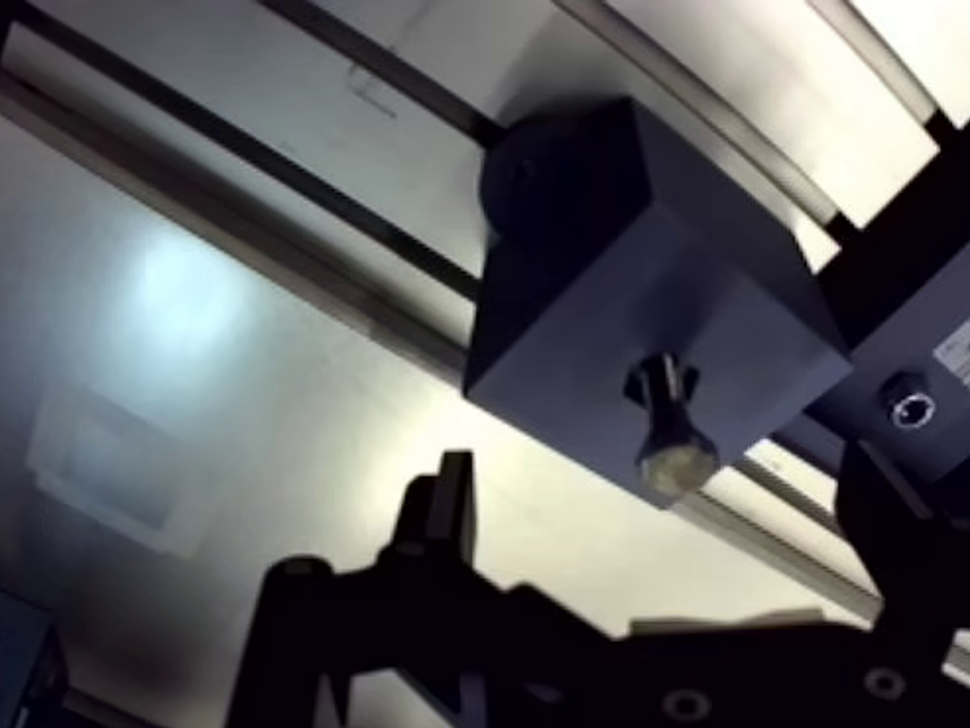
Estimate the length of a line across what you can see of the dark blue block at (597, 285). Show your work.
Real size ≈ 11.1 cm
Edge pixels: (480, 191), (774, 429)
Apparent size = √((774 − 480)² + (429 − 191)²) = 378 px
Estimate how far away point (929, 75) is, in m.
0.20
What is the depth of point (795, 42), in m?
0.20
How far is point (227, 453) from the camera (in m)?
0.30
